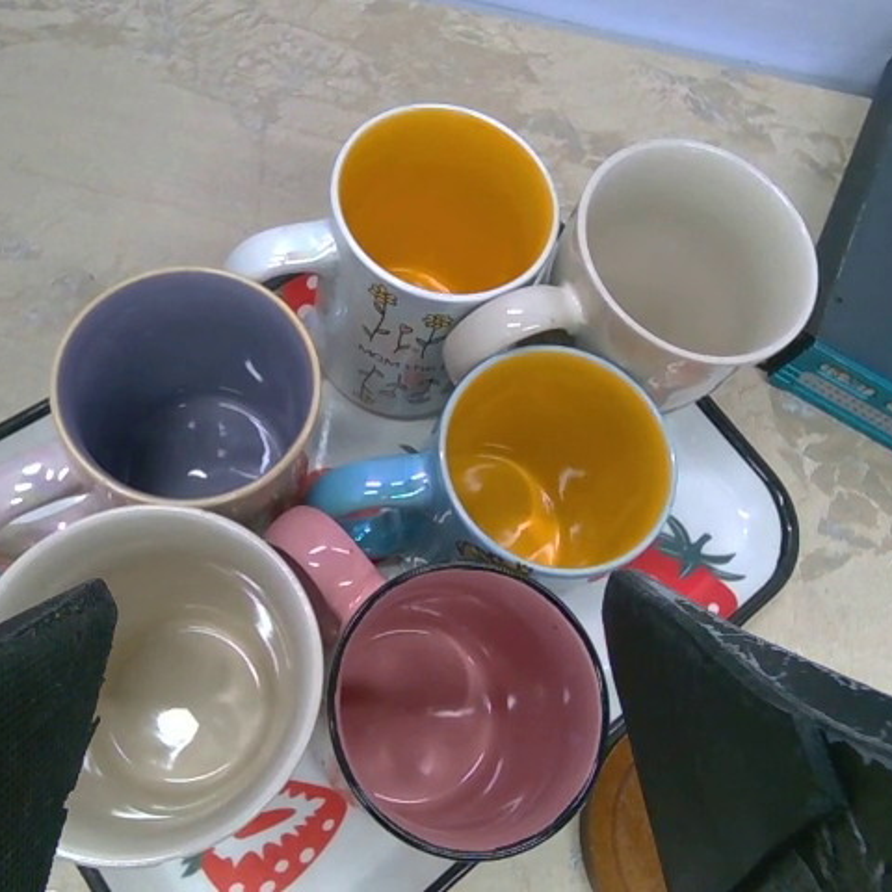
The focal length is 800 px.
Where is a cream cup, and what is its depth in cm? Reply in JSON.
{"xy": [175, 679], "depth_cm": 32.4}
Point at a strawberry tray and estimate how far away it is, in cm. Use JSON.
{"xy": [744, 487], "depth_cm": 40.6}
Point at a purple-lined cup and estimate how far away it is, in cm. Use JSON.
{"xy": [183, 391], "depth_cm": 34.3}
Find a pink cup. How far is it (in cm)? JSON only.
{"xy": [465, 707], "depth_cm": 33.2}
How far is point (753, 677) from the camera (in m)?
0.09
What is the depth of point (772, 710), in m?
0.08
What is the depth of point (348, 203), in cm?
31.3
